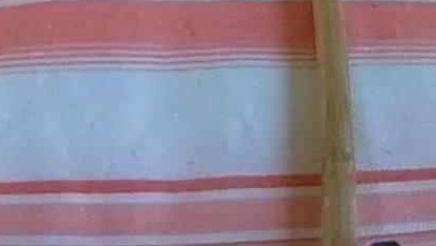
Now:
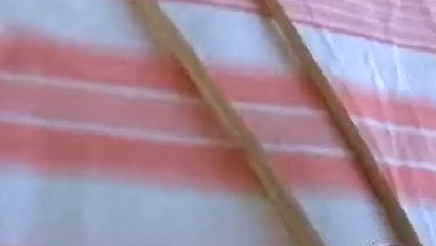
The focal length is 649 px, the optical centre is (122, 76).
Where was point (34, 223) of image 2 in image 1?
[297, 133]
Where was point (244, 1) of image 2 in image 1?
out of view
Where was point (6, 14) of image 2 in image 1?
out of view
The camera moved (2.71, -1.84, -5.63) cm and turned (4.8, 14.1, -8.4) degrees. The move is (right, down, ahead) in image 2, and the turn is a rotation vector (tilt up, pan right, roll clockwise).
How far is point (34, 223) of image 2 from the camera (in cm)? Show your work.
In image 1: (297, 133)
Lens distortion: too large to triangulate
Depth ≈ 18.9 cm
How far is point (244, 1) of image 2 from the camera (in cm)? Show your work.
In image 1: out of view, so can't triangulate
Depth ≈ 26.4 cm
